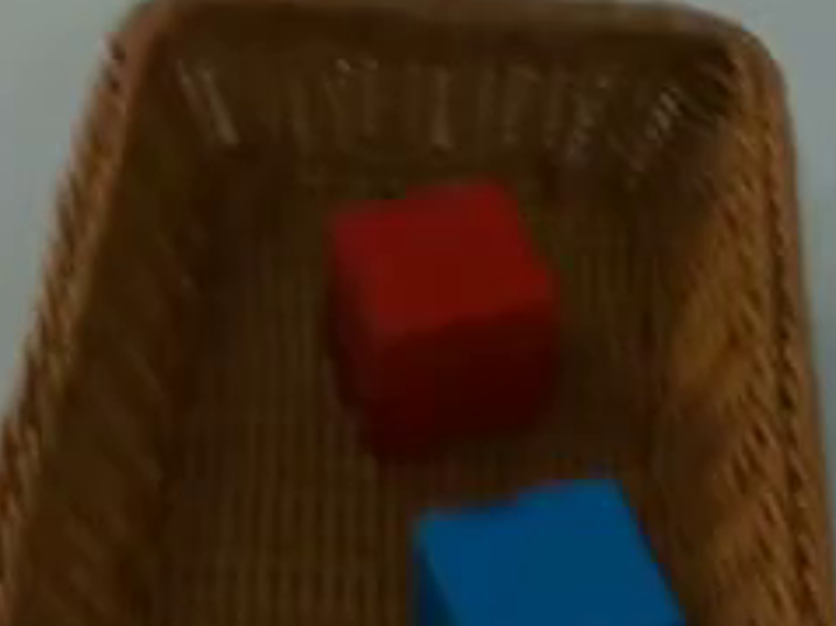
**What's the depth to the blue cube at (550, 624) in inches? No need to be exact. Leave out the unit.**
19

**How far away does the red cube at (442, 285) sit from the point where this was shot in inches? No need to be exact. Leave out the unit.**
22

